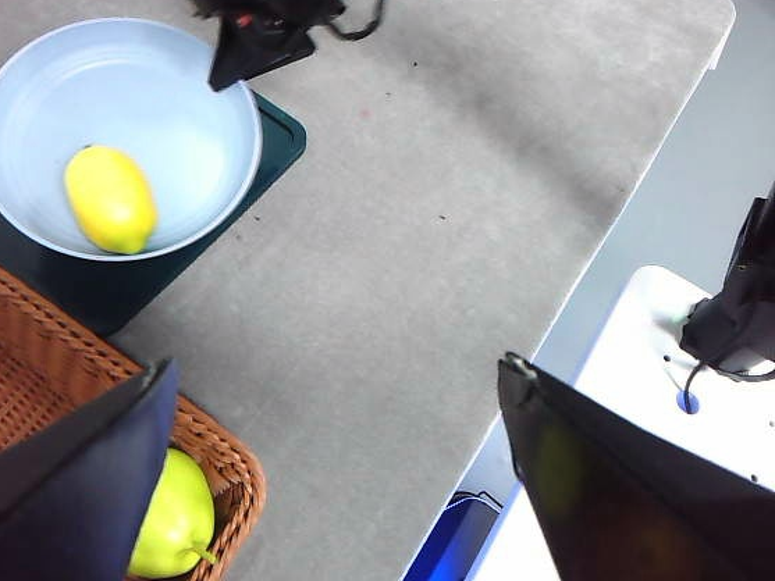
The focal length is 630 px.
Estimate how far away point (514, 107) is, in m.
0.65
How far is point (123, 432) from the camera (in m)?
0.08
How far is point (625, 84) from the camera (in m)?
0.69
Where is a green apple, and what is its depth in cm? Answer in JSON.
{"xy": [180, 519], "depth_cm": 7.1}
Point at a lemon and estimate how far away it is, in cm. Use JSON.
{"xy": [109, 191], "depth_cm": 46.4}
